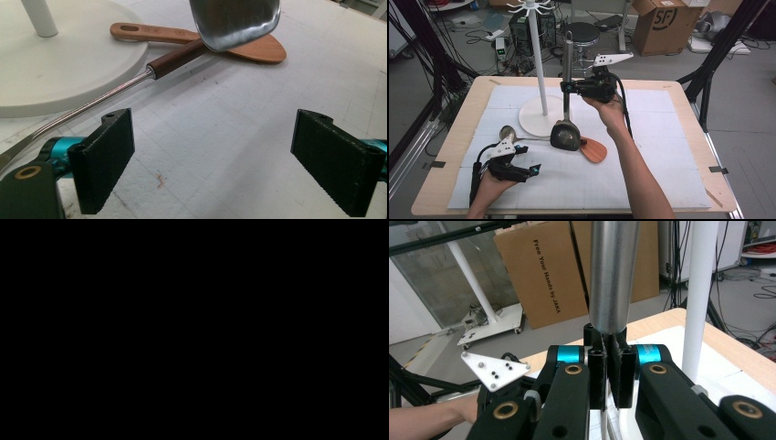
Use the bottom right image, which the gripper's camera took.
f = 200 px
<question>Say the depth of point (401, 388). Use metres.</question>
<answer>1.308 metres</answer>
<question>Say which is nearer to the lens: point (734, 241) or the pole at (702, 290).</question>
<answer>the pole at (702, 290)</answer>
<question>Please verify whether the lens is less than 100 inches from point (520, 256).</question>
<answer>yes</answer>
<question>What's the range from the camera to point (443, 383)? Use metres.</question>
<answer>1.408 metres</answer>
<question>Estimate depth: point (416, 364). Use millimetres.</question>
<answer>2051 millimetres</answer>
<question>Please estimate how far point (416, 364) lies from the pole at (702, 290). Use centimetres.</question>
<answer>264.7 centimetres</answer>
